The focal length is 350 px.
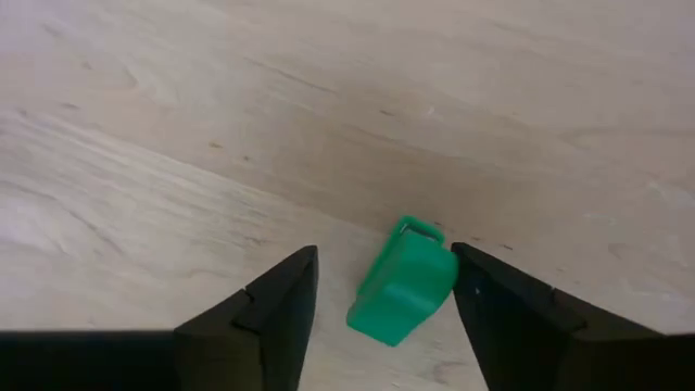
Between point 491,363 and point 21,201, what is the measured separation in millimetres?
152

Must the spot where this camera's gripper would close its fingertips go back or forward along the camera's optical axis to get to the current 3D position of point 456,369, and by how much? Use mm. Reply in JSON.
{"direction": "forward", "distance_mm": 19}

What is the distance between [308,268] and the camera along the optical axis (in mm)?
89

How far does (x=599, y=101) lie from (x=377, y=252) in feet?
0.27

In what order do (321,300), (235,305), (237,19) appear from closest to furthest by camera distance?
(235,305) < (237,19) < (321,300)

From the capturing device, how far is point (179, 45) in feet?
0.34

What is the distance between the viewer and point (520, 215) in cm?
11.4

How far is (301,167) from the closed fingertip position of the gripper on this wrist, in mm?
38

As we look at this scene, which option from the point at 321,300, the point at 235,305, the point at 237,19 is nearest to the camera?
the point at 235,305

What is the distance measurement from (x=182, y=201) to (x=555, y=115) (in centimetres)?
12.0

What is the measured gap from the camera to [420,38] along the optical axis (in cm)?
10.1

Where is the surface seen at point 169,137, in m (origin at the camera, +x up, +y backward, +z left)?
(0.019, -0.111, 0.057)

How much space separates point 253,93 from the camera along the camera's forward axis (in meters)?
0.11

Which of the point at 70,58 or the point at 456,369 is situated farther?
the point at 456,369

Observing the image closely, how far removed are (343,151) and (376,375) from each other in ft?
0.27

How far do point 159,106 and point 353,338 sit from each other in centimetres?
10.1

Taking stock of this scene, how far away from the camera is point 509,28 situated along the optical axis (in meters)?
0.10

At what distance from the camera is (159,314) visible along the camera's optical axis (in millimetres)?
126

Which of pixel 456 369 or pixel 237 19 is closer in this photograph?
pixel 237 19

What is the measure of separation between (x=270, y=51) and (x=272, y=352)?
0.08m

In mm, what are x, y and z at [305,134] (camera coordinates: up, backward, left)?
(20, -109, 13)

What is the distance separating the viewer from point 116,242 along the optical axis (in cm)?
12.0

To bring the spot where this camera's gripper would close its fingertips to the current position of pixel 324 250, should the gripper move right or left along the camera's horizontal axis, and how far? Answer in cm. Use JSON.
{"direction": "left", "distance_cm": 1.9}

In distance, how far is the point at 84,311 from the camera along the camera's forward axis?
12.6cm

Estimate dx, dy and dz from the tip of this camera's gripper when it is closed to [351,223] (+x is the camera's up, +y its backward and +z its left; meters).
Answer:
(0.010, -0.007, 0.010)

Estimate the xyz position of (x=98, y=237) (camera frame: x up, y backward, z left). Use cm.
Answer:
(-1.4, -11.9, 8.6)
